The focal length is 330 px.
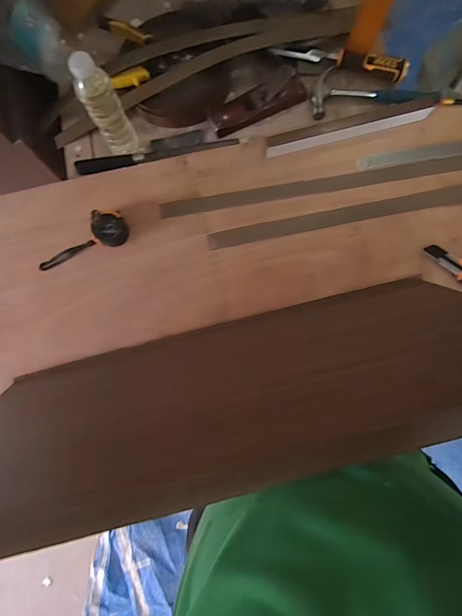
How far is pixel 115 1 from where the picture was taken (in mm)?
666

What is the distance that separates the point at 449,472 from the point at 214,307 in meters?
1.24

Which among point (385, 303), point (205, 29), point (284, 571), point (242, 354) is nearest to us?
point (284, 571)

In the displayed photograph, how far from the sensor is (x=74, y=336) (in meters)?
0.58

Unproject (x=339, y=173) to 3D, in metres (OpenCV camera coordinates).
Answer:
(0.207, -0.255, 0.622)

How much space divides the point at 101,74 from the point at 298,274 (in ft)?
1.44

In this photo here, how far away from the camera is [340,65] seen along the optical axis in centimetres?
64.6

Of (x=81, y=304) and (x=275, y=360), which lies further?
(x=81, y=304)

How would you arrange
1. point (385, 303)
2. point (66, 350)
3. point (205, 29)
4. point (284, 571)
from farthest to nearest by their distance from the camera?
point (205, 29), point (66, 350), point (385, 303), point (284, 571)

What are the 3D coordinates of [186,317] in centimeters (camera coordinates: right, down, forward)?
(-8.0, 1.6, 58.6)

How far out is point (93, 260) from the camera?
58.9 centimetres

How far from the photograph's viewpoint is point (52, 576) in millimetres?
1264

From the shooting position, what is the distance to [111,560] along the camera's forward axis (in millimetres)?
1213

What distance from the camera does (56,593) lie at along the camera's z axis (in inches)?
49.93

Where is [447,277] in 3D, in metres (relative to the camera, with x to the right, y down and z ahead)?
(0.377, -0.053, 0.571)

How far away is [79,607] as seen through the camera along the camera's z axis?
1289 mm

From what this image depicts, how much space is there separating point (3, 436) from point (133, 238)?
379 mm

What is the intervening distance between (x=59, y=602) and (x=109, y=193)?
5.129ft

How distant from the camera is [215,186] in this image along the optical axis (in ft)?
2.04

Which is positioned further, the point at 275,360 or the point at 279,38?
the point at 279,38

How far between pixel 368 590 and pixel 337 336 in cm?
33.7

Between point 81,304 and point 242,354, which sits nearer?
point 242,354

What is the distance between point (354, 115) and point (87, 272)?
585 millimetres
